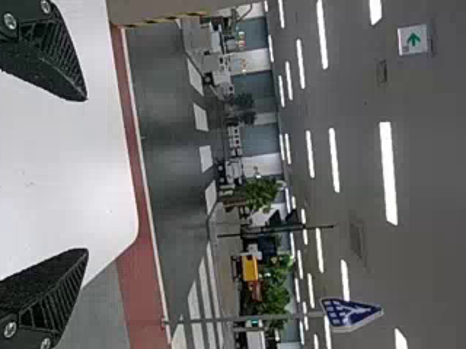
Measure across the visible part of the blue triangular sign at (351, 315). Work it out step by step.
Real size ≈ 45.6 cm
Opposite edges: (326, 315), (382, 315)
Apparent size = 382 - 326 = 56 px
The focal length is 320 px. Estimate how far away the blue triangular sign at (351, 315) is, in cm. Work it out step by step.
Depth = focal length · real size / apparent size = 320 · 45.6 / 56 = 260.6 cm
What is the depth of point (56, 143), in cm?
37.2
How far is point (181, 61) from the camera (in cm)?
595.7
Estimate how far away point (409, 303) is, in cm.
373.1
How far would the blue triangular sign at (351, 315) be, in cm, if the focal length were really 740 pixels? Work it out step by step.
Depth = focal length · real size / apparent size = 740 · 45.6 / 56 = 602.6 cm
